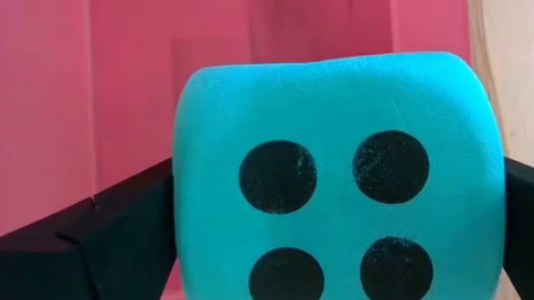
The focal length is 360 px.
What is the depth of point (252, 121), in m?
0.077
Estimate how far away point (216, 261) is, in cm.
7.8
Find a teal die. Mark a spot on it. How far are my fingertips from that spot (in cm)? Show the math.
Where the fingertips would meet: at (339, 170), depth ≈ 10.9 cm
Teal die: at (340, 185), depth ≈ 7.7 cm
Ahead = object depth - fingertip depth = 7.7 - 10.9 = -3.2 cm
Right of the fingertips ≈ -0.3 cm
Down from the fingertips ≈ -0.2 cm
Distance = √(ahead² + right² + down²) = √((-3.2)² + (-0.3)² + (-0.2)²) = 3.2 cm
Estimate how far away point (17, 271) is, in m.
0.047
